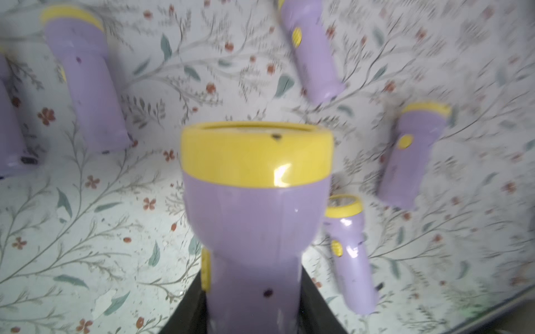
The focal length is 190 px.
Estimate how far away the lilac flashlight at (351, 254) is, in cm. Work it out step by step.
Real size ≈ 3.3 cm
Edge pixels: (333, 257), (366, 252)
Size in pixels = sqrt((366 - 333)^2 + (257 - 252)^2) = 33 px
Distance = focal length * real size / size in pixels = 190 * 3.3 / 33 = 19.0 cm
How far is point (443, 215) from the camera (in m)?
0.248
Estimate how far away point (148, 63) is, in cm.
20.7
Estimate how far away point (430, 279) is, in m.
0.245
